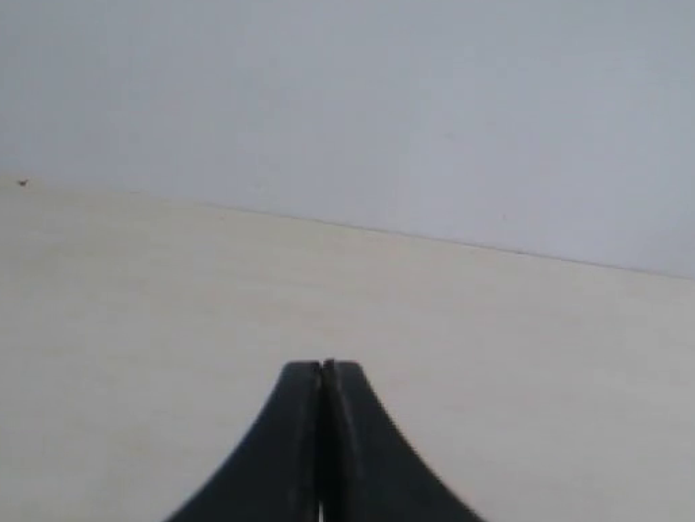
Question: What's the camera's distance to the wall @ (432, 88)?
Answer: The range from the camera to the wall @ (432, 88) is 58.0 centimetres.

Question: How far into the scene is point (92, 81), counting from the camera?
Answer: Point (92, 81) lies at roughly 58.0 centimetres from the camera.

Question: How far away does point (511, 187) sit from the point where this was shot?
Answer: From where the picture was taken, point (511, 187) is about 65.1 centimetres away.

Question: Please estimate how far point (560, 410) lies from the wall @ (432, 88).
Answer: Measured in 3D, the distance from point (560, 410) to the wall @ (432, 88) is 28.9 centimetres.

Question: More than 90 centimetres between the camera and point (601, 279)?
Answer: No.

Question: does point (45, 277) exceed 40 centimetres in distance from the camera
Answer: Yes.

